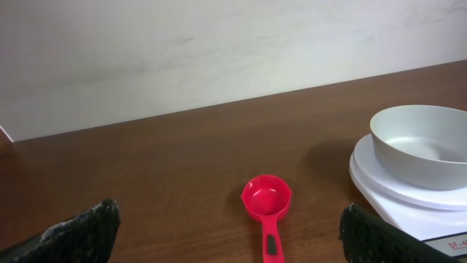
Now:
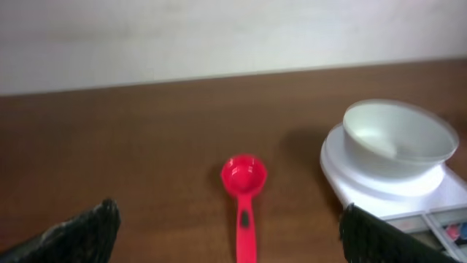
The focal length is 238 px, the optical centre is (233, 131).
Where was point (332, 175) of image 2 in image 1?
[367, 190]
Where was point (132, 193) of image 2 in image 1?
[150, 224]
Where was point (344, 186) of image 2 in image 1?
[383, 201]
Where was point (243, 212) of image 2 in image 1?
[269, 237]
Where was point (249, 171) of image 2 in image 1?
[273, 192]
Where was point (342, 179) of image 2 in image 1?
[380, 193]
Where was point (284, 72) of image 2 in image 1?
[301, 91]
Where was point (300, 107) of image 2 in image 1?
[321, 122]
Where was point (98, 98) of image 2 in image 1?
[118, 132]
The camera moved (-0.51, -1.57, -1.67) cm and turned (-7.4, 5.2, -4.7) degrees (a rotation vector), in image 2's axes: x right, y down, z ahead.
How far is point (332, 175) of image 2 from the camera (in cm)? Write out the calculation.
Same point in image 1: (367, 190)
Lens distortion: small
Without the rotation = (367, 190) rotated by (7.4, -5.2, 4.7) degrees = (333, 166)
Parallax in y = 166 - 175 = -9 px, too small to triangulate
Depth by eye: about 31.6 cm
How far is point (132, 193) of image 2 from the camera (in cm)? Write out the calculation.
Same point in image 1: (150, 224)
Lens distortion: small
Without the rotation = (150, 224) rotated by (7.4, -5.2, 4.7) degrees = (123, 185)
Parallax in x = 123 - 132 = -9 px, too small to triangulate
Depth by eye: about 32.8 cm
